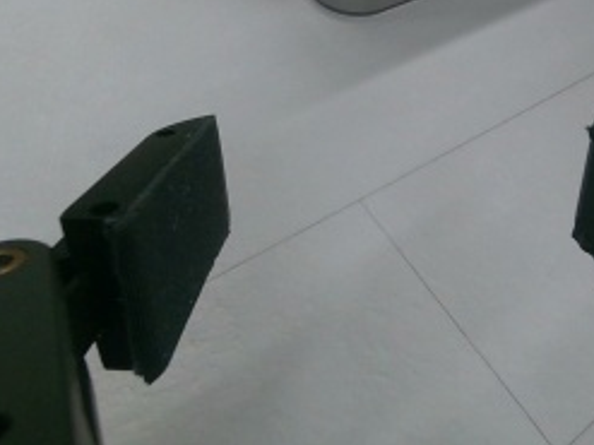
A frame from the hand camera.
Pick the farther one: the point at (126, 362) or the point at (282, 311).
the point at (282, 311)
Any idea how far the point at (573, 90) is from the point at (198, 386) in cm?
approx. 17.6 centimeters
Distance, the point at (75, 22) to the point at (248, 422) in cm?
approx. 16.8 centimeters
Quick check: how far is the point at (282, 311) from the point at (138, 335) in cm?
approx. 7.4 centimeters
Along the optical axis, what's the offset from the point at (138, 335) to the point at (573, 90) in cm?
approx. 11.4 centimeters
